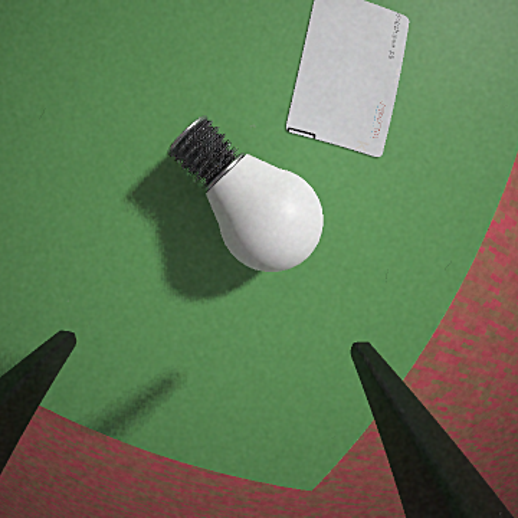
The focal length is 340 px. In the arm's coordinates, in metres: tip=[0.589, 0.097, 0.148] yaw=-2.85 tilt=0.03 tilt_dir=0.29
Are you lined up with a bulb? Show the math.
Bulb: at (252, 200)
Spot straight below the gripper: (227, 263)
Offset right in the picture ~ 0.013 m
Offset up in the picture ~ 0.043 m
Picture right, in the arm's axes = (cos(yaw), sin(yaw)) = (cos(-2.85), sin(-2.85)) = (-0.958, -0.287)
Picture up, in the arm's axes = (-sin(yaw), cos(yaw)) = (0.287, -0.958)
Move = offset right * picture right + offset up * picture up = 0.013 * (-0.958, -0.287) + 0.043 * (0.287, -0.958) = (0.000, -0.045) m
New position = tip + move = (0.589, 0.097) + (0.000, -0.045) = (0.589, 0.052) m
Distance to move = sqrt(0.000**2 + (-0.045)**2) = 0.045 m
Lined up (within 0.02 m)? 0.045 >= 0.02, so no
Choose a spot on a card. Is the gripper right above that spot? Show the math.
Card: at (348, 75)
Spot straight below the gripper: (227, 263)
Offset right in the picture ~ 0.062 m
Offset up in the picture ~ 0.106 m
Picture right, in the arm's axes = (cos(yaw), sin(yaw)) = (cos(-2.85), sin(-2.85)) = (-0.958, -0.287)
Picture up, in the arm's axes = (-sin(yaw), cos(yaw)) = (0.287, -0.958)
Move = offset right * picture right + offset up * picture up = 0.062 * (-0.958, -0.287) + 0.106 * (0.287, -0.958) = (-0.029, -0.119) m
New position = tip + move = (0.589, 0.097) + (-0.029, -0.119) = (0.560, -0.022) m
Distance to move = sqrt((-0.029)**2 + (-0.119)**2) = 0.122 m
Lined up (within 0.02 m)? 0.122 >= 0.02, so no
